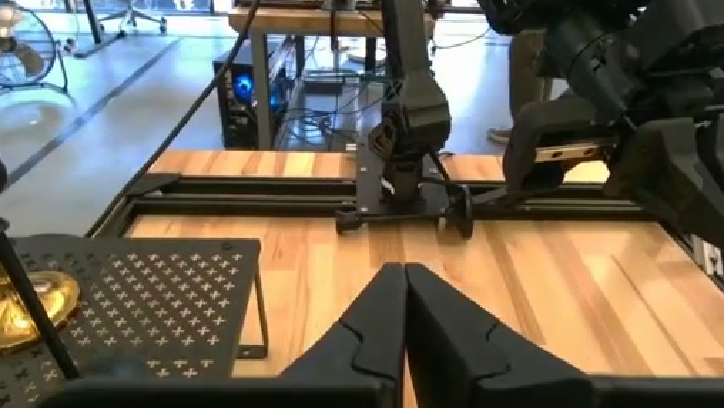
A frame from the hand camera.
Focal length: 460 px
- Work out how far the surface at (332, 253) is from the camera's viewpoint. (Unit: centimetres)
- 58.0 cm
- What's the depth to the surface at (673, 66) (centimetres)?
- 25.8 cm
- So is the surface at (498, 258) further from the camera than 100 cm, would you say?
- nope
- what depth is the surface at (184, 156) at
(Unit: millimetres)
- 778 mm
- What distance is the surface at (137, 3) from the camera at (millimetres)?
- 4089 mm
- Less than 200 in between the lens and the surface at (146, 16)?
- yep
